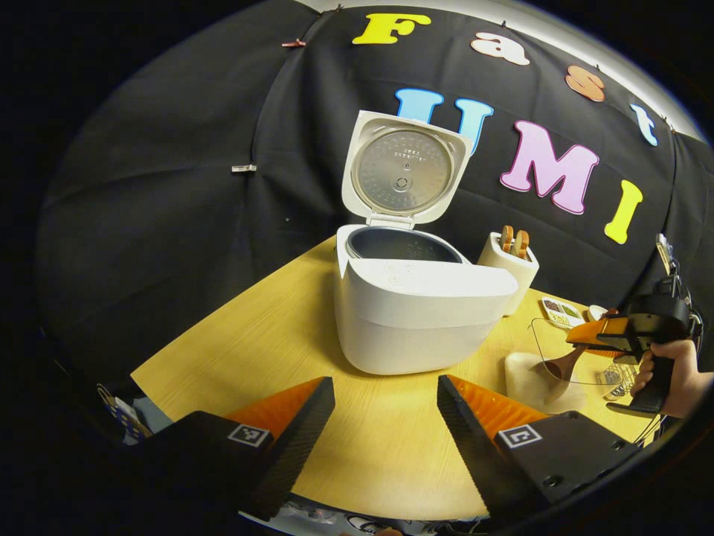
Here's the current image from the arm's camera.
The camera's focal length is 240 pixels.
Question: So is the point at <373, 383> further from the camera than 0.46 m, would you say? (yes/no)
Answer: No

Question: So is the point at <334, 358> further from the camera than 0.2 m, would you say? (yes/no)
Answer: Yes

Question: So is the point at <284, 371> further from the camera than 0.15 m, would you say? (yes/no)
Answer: Yes

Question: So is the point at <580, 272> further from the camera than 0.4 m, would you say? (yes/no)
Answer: Yes

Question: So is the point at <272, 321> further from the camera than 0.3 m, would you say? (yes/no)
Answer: Yes

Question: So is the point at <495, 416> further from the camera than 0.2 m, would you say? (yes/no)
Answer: No

